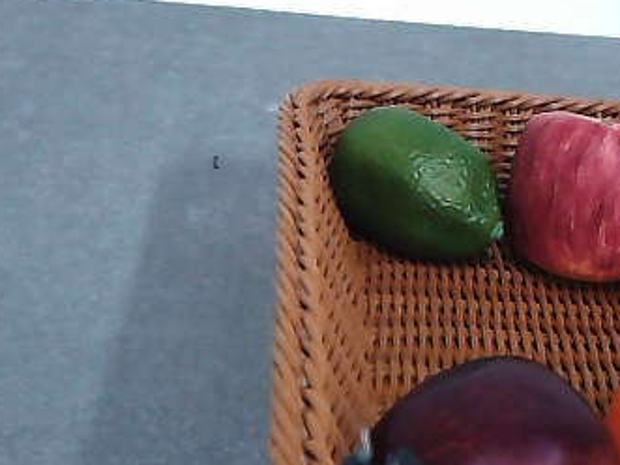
Distance from the red apple seen at x=592, y=195 to the green avocado-like fruit seen at x=418, y=182?
A) 0.224 m
B) 0.070 m
C) 0.125 m
B
Distance from point x=457, y=437 to the dark plum-coloured fruit seen at x=499, y=464?
A) 0.011 m
B) 0.050 m
C) 0.024 m
A
Distance from point x=15, y=79 to point x=150, y=137?
A) 0.216 m
B) 0.112 m
B
Distance from point x=216, y=132 to point x=384, y=49?
A) 0.203 m
B) 0.114 m
A
Distance from point x=145, y=235 to point x=158, y=244? Measure in metres.
0.010 m
